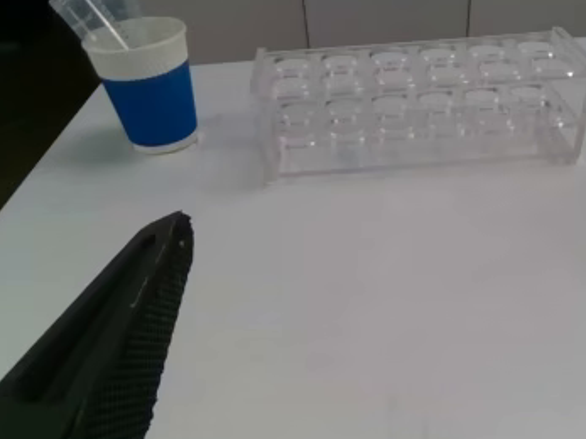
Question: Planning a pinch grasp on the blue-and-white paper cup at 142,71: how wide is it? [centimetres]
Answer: Probably around 6.3 cm.

